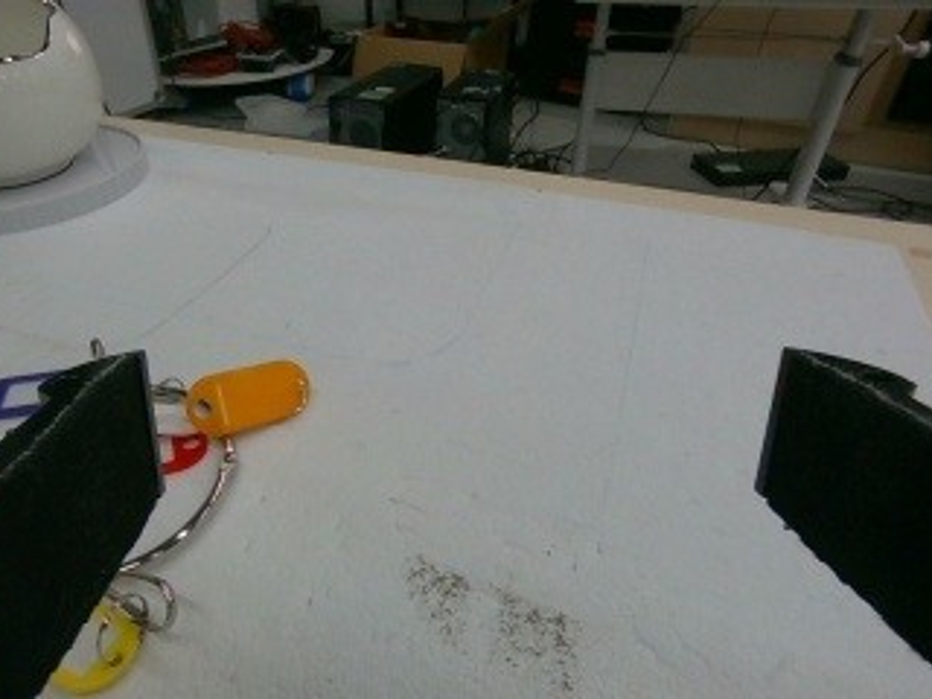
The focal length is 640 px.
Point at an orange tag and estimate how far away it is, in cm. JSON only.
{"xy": [243, 400], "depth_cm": 22.5}
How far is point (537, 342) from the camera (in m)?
0.275
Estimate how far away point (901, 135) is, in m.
2.039
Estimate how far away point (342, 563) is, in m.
0.189
